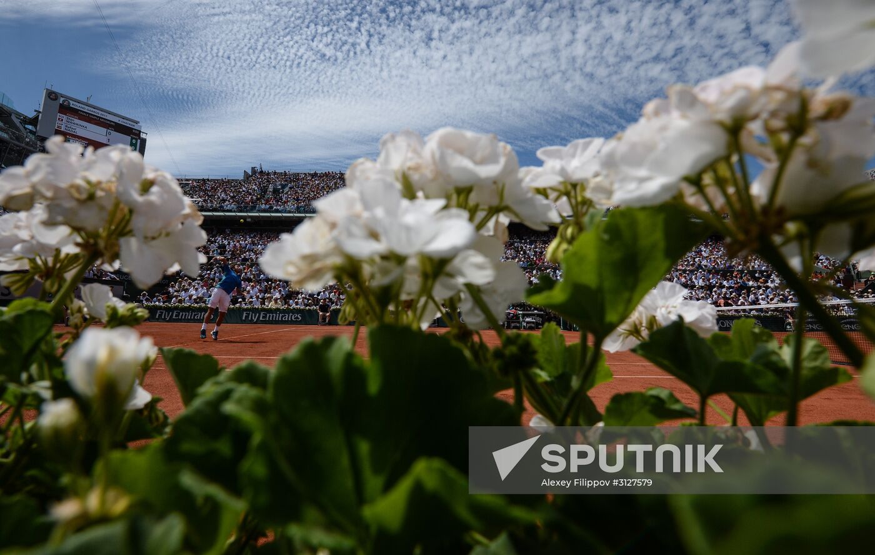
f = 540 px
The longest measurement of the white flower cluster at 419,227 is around 10.5 cm.
